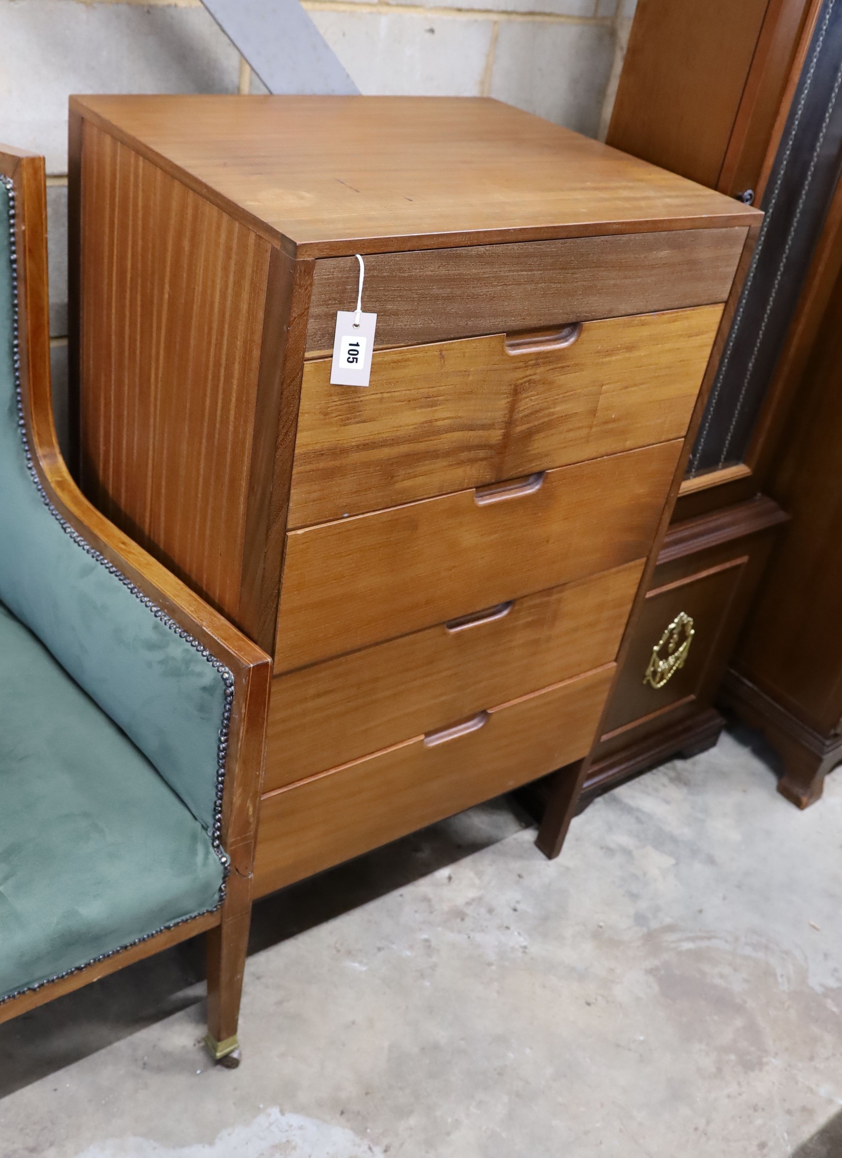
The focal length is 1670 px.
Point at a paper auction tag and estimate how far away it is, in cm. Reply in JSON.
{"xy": [352, 347], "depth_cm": 174.8}
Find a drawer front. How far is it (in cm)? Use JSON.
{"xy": [522, 285], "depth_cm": 185.7}
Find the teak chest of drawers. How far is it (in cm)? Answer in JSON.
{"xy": [418, 467], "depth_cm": 189.9}
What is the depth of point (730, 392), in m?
2.453
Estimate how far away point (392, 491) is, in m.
1.893
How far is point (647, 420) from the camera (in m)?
2.114
